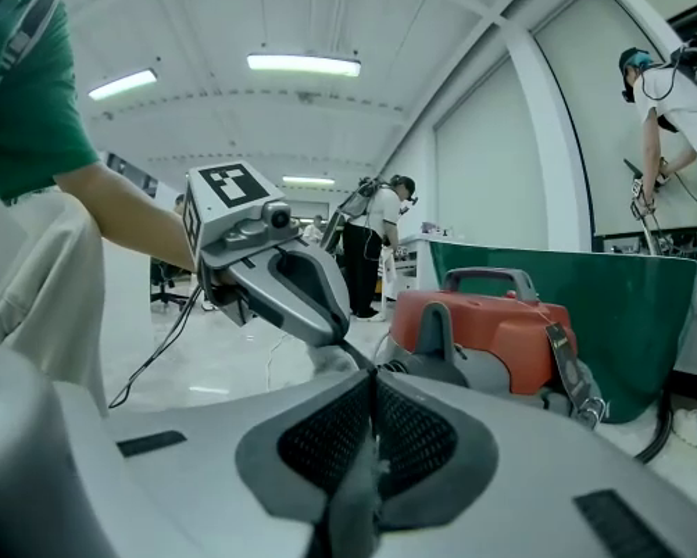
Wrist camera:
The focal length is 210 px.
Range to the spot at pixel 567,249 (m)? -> 0.8
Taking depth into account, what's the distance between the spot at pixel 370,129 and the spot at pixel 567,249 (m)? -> 3.4
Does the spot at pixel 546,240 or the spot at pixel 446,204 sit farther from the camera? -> spot at pixel 446,204
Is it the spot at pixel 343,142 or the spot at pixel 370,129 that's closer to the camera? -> spot at pixel 370,129
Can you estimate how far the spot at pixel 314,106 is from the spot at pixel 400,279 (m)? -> 2.6
